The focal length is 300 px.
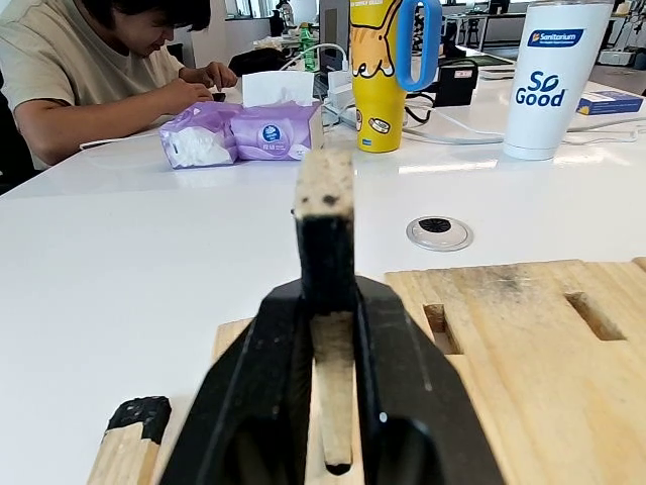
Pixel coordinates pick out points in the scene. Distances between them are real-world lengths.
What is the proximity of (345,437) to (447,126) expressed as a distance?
1.888ft

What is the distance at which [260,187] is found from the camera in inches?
15.52

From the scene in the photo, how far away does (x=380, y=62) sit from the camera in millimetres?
395

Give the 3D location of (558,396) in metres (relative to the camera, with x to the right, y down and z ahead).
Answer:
(0.101, 0.059, 0.135)

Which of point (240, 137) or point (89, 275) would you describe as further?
point (240, 137)

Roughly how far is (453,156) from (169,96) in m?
0.58

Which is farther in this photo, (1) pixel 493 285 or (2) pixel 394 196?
(2) pixel 394 196

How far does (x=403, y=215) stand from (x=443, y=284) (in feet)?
0.44

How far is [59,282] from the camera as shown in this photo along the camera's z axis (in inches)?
10.30

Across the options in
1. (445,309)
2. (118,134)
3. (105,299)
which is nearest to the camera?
(445,309)

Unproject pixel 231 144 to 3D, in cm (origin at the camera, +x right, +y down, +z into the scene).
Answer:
(-14.5, -17.6, 45.4)

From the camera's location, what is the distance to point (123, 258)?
28.4 cm

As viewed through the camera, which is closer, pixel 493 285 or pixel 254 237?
pixel 493 285

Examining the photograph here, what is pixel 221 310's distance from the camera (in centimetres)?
22.3

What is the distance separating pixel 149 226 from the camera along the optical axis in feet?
1.08

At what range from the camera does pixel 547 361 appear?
14.9 centimetres

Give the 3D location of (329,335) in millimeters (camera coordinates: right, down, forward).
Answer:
(0, 19, 79)

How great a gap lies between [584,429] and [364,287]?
12.0 centimetres

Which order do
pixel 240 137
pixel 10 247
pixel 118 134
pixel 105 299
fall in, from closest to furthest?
pixel 105 299 → pixel 10 247 → pixel 240 137 → pixel 118 134

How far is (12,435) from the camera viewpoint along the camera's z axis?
159mm

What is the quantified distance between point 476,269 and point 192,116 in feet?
1.45

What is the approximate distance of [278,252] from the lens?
10.90 inches

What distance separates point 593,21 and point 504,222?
0.789 feet
